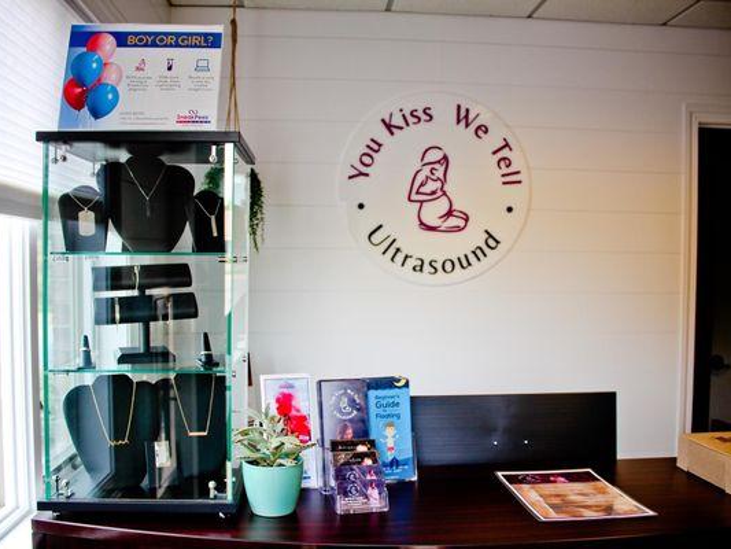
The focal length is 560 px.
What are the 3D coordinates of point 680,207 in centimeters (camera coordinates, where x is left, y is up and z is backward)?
(-165, 35, -299)

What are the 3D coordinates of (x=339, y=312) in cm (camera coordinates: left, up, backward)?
(13, -19, -282)

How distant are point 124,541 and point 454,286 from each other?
1930 mm

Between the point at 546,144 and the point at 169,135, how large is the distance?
2.08m

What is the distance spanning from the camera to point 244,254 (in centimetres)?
172

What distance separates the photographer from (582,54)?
9.53 ft

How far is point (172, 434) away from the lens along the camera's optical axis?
1.47m

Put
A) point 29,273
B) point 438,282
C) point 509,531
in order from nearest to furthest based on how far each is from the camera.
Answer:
point 509,531, point 29,273, point 438,282

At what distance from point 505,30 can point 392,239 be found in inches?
46.9

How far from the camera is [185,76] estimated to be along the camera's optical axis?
156cm

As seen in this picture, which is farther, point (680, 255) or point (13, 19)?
point (680, 255)

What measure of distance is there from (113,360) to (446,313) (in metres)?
1.76

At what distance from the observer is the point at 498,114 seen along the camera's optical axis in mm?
2858

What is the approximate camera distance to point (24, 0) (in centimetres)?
152

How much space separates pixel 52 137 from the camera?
138 cm

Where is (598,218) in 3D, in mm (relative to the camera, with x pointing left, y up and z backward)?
(-1205, 287, -2947)

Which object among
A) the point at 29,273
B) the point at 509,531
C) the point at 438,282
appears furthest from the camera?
the point at 438,282

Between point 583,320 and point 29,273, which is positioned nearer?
point 29,273

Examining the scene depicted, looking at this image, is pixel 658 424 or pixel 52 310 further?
pixel 658 424

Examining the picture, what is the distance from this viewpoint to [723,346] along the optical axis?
4.04 m

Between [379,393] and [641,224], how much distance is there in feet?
6.69

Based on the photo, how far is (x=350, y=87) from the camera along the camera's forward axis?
9.15 ft

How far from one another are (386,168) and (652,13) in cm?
150
